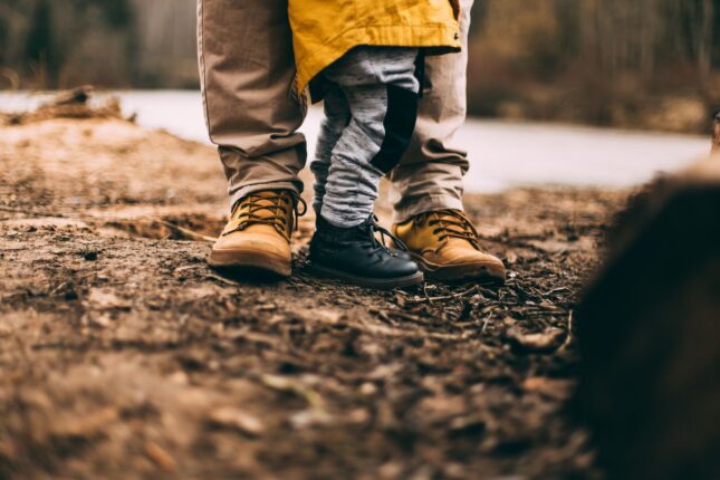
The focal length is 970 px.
Question: What's the depth to the tan leather boot at (x=448, y=247) in m? Roughly is fine.
Answer: 1.3 meters

Question: depth from camera for the boot sole at (x=367, y=280)
Give it in m. Roughly is fine.
Answer: 1.3 meters

Question: depth from camera for the surface at (x=360, y=42)
Give it in m. Roughly is fine.
Answer: 1.2 meters

Question: Which is closest to the camera between the surface at (x=410, y=98) and the surface at (x=711, y=214)?
Answer: The surface at (x=711, y=214)

